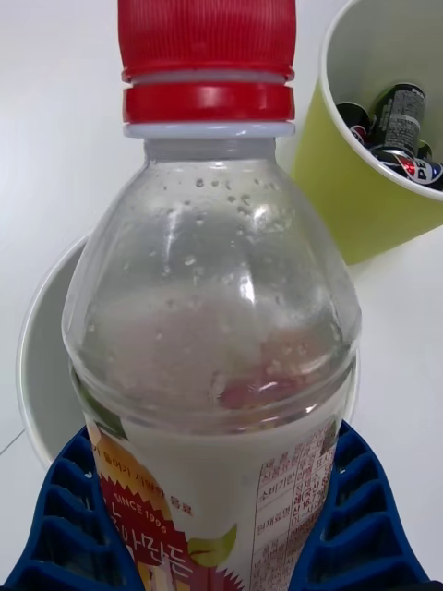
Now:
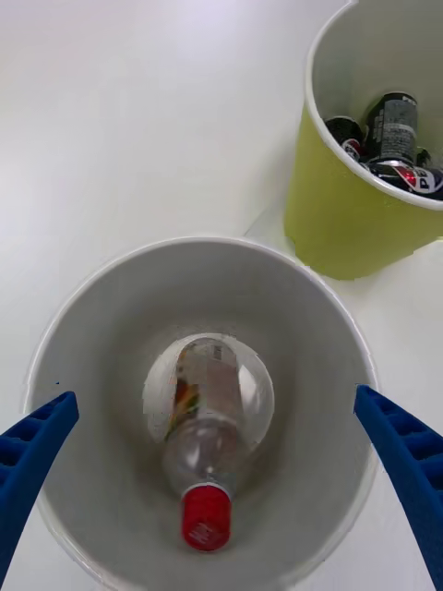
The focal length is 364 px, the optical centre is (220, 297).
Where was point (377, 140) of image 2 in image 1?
[383, 129]
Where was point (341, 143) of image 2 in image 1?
[350, 128]
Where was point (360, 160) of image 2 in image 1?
[364, 145]
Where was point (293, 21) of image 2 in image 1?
[313, 1]
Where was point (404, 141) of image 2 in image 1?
[408, 133]
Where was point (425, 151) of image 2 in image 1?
[427, 146]
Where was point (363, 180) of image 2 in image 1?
[366, 163]
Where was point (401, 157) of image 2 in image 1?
[403, 147]
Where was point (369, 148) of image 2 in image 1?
[374, 136]
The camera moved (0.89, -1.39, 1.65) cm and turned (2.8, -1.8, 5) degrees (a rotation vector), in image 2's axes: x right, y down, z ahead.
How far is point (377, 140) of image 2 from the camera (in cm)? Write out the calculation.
Match in image 1: (383, 129)
Lens distortion: small
Corrected for the turn = (383, 129) rotated by (-2.8, 1.8, -5) degrees = (379, 134)
Parallax in y = 134 - 140 = -6 px, too small to triangulate
Estimated depth ≈ 34.9 cm
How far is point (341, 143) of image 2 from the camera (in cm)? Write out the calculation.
Match in image 1: (350, 128)
Lens distortion: small
Corrected for the turn = (350, 128) rotated by (-2.8, 1.8, -5) degrees = (346, 136)
Parallax in y = 136 - 143 = -7 px, too small to triangulate
Estimated depth ≈ 36.9 cm
